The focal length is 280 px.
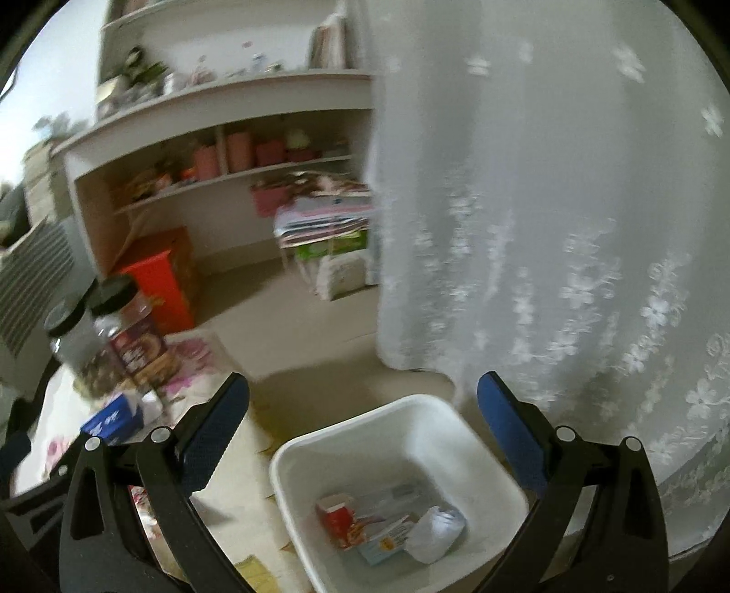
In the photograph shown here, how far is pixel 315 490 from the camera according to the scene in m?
0.34

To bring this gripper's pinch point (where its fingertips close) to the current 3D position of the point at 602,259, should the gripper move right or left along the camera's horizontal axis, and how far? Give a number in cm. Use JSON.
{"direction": "right", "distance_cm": 22.7}

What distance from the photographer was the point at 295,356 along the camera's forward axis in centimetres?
75.1

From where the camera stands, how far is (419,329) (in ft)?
1.90

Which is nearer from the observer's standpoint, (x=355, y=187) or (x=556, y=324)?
(x=556, y=324)

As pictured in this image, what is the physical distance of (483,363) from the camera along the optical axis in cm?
40.9

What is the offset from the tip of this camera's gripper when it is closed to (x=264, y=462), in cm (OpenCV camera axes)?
(-11.4, 14.8, 13.3)

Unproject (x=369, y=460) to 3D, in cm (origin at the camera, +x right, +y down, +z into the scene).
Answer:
(0.5, 23.7, 36.1)

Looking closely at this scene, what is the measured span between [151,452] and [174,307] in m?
0.93

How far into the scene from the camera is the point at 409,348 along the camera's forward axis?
61.6 cm

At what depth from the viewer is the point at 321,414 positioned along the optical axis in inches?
23.39

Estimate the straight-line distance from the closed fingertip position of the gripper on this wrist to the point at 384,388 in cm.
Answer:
54.9

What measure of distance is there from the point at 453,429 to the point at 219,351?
37.9cm

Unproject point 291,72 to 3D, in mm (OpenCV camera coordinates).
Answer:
(-188, -571, 522)

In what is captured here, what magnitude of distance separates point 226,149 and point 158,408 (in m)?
0.87

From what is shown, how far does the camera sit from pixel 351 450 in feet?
1.08

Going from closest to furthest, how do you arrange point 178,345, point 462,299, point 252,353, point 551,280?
point 551,280 → point 178,345 → point 462,299 → point 252,353

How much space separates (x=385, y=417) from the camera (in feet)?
1.06

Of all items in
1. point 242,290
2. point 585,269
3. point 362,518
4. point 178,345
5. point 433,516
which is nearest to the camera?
point 585,269

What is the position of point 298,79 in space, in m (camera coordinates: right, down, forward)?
(-0.178, -0.578, 0.562)

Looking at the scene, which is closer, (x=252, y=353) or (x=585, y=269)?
(x=585, y=269)

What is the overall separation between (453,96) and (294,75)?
0.46m

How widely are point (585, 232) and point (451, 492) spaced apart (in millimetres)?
387

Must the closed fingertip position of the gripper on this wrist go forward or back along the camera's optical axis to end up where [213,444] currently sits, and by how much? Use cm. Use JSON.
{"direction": "back", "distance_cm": 5.5}

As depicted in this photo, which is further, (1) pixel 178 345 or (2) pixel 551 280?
(1) pixel 178 345

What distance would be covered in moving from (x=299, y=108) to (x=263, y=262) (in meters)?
0.75

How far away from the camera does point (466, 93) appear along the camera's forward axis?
12.37 inches
